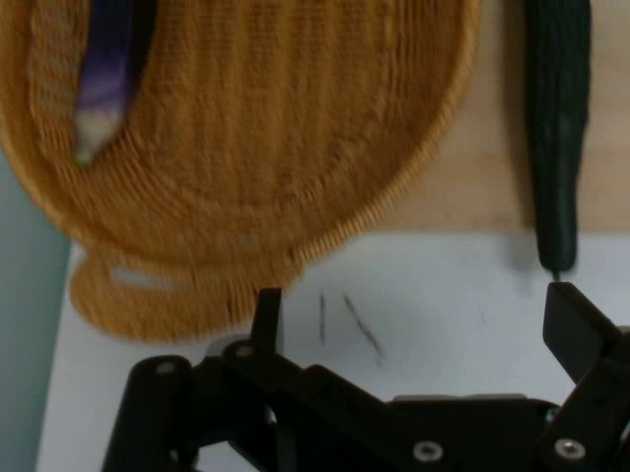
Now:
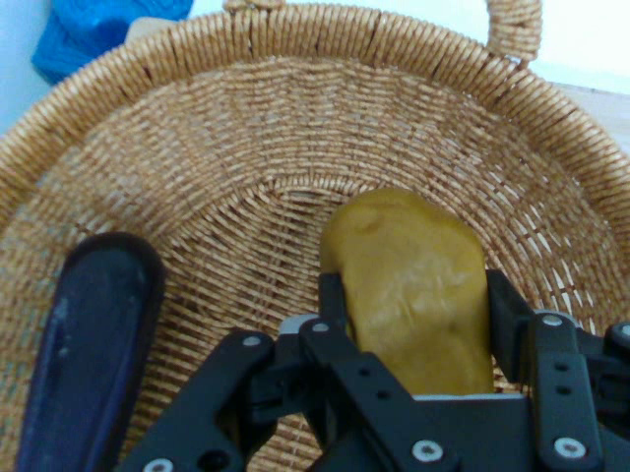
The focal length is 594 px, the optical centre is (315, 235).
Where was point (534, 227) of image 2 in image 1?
out of view
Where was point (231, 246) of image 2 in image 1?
out of view
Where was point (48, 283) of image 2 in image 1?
out of view
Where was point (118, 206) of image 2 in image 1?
out of view
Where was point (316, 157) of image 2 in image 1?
out of view
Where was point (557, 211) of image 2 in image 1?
out of view
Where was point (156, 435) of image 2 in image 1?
on the gripper
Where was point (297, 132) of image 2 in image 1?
out of view
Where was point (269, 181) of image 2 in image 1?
out of view
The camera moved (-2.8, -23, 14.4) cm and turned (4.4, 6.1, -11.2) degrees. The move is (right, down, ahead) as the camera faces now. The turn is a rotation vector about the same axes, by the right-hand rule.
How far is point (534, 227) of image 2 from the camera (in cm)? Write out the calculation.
Match in image 1: out of view, so can't triangulate
Depth by eye ≈ 24.9 cm
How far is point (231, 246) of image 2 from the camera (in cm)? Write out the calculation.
Match in image 1: out of view, so can't triangulate
Depth by eye ≈ 27.5 cm
